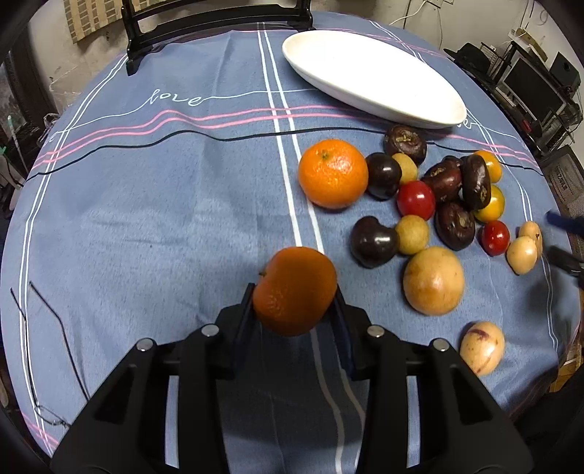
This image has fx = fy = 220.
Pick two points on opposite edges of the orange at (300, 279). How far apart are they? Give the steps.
Actual size ≈ 4.2 cm
Opposite edges: (271, 329), (317, 251)
Size in the image = √((317 − 271)² + (329 − 251)²) = 91 px
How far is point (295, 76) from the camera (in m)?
0.23
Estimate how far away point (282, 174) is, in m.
0.17
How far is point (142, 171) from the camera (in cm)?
15.2
